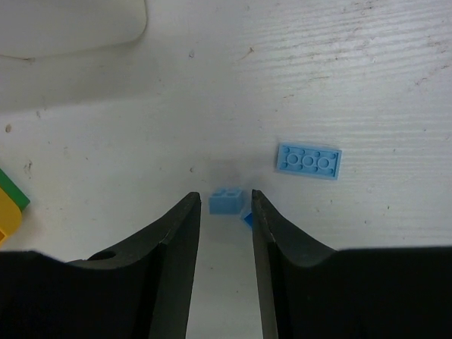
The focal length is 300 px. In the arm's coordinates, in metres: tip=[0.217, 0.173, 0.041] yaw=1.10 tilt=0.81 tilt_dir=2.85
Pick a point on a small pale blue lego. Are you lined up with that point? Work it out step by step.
Small pale blue lego: pixel (228, 202)
Where the gripper would land if lowered vertically: (231, 192)
Error right in the picture ≈ -0.001 m
Error up in the picture ≈ -0.005 m
Picture right, in the arm's axes = (cos(yaw), sin(yaw)) = (cos(1.10), sin(1.10)) = (0.454, 0.891)
Picture up, in the arm's axes = (-sin(yaw), cos(yaw)) = (-0.891, 0.454)
Move = error right × picture right + error up × picture up = -0.001 × (0.454, 0.891) + (-0.005) × (-0.891, 0.454) = (0.004, -0.003) m
Goal = tip + move = (0.217, 0.173) + (0.004, -0.003) = (0.221, 0.170) m
Distance to move = √(0.004² + (-0.003)²) = 0.005 m
Lined up (within 0.02 m)? 0.005 < 0.02, so yes
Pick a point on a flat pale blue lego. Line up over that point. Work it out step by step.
Flat pale blue lego: pixel (309, 161)
Where the gripper would land if lowered vertically: (231, 192)
Error right in the picture ≈ 0.042 m
Error up in the picture ≈ 0.017 m
Picture right, in the arm's axes = (cos(yaw), sin(yaw)) = (cos(1.10), sin(1.10)) = (0.454, 0.891)
Picture up, in the arm's axes = (-sin(yaw), cos(yaw)) = (-0.891, 0.454)
Move = error right × picture right + error up × picture up = 0.042 × (0.454, 0.891) + 0.017 × (-0.891, 0.454) = (0.004, 0.045) m
Goal = tip + move = (0.217, 0.173) + (0.004, 0.045) = (0.221, 0.218) m
Distance to move = √(0.004² + 0.045²) = 0.045 m
Lined up already (within 0.02 m)? 0.045 ≥ 0.02, so no
